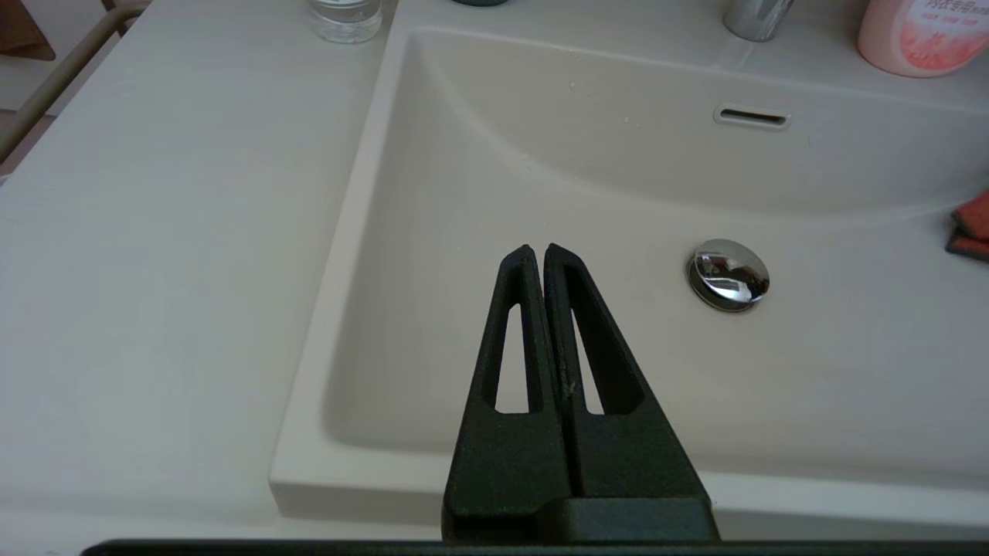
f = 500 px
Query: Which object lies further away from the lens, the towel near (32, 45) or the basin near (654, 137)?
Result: towel
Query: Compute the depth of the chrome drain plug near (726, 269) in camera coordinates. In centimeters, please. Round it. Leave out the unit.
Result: 44
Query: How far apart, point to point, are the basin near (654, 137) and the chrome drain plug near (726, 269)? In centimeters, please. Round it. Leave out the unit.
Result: 13
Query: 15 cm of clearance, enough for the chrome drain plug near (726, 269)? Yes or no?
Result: yes
